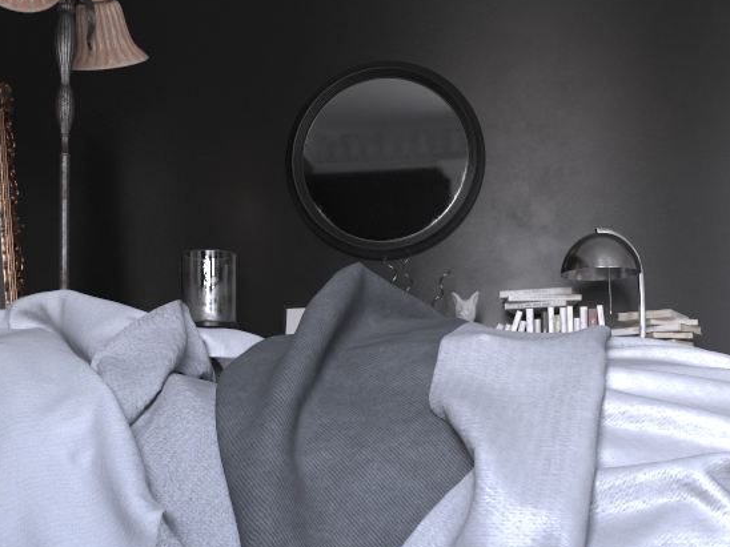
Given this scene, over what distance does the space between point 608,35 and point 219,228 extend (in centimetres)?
199

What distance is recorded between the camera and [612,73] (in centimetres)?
541

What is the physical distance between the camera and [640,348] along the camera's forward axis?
1642 mm

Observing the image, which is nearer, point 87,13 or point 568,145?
point 87,13

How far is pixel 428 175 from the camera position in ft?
17.8

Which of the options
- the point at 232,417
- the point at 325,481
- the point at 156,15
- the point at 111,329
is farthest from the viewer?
the point at 156,15

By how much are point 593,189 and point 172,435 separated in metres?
4.13

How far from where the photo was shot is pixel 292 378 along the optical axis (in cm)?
142

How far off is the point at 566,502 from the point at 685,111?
4.44 m

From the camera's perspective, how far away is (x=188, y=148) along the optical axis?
567cm

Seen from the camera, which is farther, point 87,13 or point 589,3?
point 589,3

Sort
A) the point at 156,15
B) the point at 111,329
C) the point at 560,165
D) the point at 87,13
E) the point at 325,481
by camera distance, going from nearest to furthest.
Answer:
the point at 325,481 < the point at 111,329 < the point at 87,13 < the point at 560,165 < the point at 156,15

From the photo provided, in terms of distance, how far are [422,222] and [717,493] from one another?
4.25 metres

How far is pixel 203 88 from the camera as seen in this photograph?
570cm

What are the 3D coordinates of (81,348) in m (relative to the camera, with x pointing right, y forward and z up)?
(-0.42, 1.76, -0.11)

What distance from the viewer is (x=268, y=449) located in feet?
4.30

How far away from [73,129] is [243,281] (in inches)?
44.5

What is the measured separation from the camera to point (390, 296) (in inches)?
70.6

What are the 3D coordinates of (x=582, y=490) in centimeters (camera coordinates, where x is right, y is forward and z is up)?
(22, 119, -22)

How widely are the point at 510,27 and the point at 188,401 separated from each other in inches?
170

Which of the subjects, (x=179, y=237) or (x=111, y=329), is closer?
(x=111, y=329)

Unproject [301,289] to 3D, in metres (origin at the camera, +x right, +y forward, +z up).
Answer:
(-0.29, 5.47, -0.08)

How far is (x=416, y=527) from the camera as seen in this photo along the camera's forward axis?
49.2 inches
